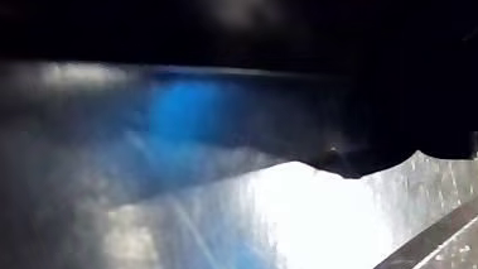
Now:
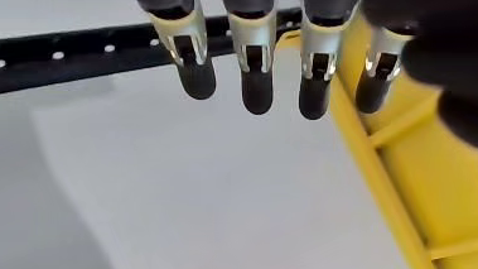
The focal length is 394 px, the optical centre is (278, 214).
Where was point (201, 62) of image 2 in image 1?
moved
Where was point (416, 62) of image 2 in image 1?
on the gripper
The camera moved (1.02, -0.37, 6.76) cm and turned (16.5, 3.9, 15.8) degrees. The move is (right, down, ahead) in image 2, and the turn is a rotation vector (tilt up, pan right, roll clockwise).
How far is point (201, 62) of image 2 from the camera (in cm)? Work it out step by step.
Same point in image 1: it moved, so can't triangulate
Estimated depth ~ 15.4 cm
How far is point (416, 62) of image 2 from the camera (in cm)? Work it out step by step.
Same point in image 1: it moves with the camera, so can't triangulate
Estimated depth ~ 6.8 cm
